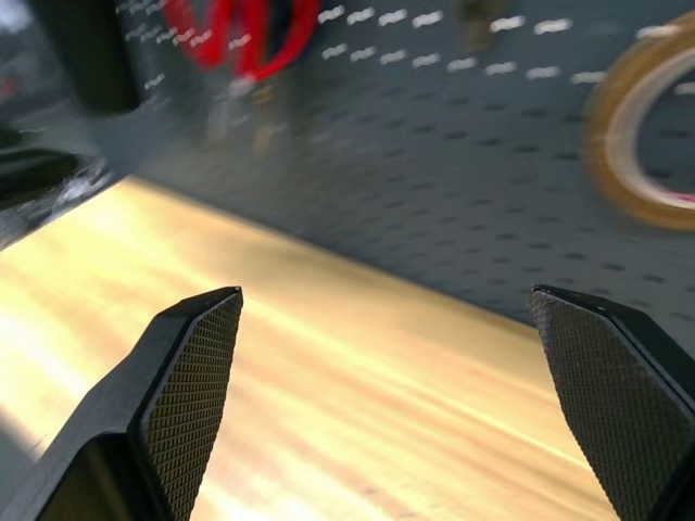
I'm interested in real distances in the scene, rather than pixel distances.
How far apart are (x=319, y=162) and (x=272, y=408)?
0.206 m

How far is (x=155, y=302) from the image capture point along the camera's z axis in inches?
16.85

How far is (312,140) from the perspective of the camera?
35.8cm

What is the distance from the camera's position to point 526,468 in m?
0.283

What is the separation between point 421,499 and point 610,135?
0.245 metres

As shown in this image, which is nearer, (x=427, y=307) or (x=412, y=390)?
(x=412, y=390)

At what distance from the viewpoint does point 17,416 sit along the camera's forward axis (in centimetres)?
34.7

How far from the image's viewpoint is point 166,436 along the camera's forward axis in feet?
0.211

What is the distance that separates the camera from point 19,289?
1.537 feet

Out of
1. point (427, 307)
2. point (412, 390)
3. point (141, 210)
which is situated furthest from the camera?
point (141, 210)

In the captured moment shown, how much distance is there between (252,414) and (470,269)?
0.211 meters

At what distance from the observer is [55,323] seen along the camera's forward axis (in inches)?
16.55

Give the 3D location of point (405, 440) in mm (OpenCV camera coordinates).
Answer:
(45, 129, 304)

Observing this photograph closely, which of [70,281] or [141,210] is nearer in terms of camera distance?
[70,281]

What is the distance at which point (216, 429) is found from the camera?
85 mm

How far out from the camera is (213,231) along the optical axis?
503 mm

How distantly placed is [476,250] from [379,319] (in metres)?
0.104

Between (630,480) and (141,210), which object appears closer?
(630,480)

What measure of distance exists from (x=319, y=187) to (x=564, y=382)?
12.80 inches

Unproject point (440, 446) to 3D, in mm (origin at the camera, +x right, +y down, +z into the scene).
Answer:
(69, 131, 299)

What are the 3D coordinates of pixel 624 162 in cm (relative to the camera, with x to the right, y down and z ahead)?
(15.4, -5.3, 23.0)

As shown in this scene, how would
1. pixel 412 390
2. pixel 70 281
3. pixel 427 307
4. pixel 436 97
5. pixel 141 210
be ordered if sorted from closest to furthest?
pixel 436 97, pixel 412 390, pixel 427 307, pixel 70 281, pixel 141 210

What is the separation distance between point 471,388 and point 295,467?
0.470 ft
